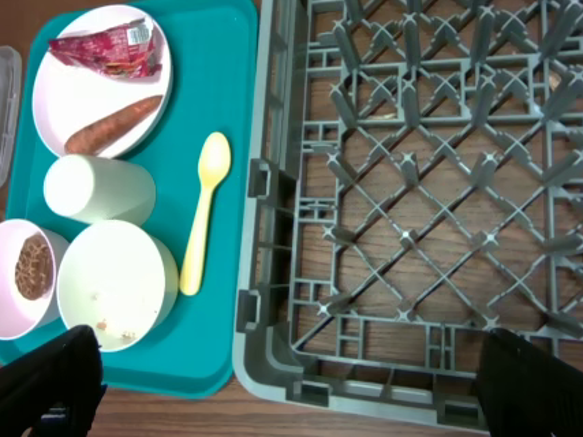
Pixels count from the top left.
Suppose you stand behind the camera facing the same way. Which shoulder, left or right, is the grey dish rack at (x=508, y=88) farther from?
left

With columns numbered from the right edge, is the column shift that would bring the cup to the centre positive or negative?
negative

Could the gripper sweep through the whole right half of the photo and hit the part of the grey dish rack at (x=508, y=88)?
yes

